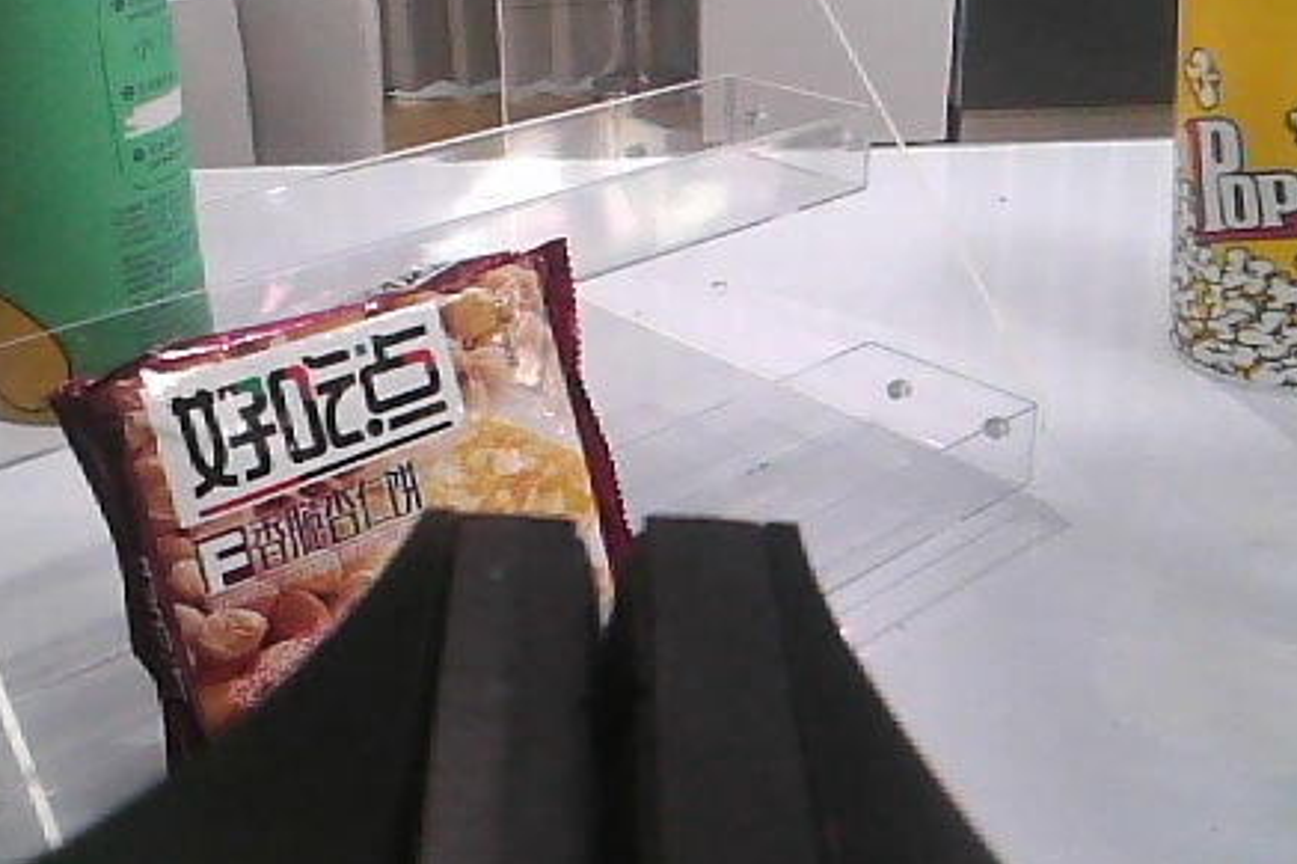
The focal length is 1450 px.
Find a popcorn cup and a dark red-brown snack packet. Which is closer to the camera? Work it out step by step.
Popcorn cup: pixel (1277, 268), depth ≈ 56.8 cm
Dark red-brown snack packet: pixel (262, 461), depth ≈ 34.9 cm
Depths: 34.9 < 56.8
Closer: dark red-brown snack packet
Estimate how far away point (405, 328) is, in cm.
37.2
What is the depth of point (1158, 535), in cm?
49.1
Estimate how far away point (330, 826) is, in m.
0.07
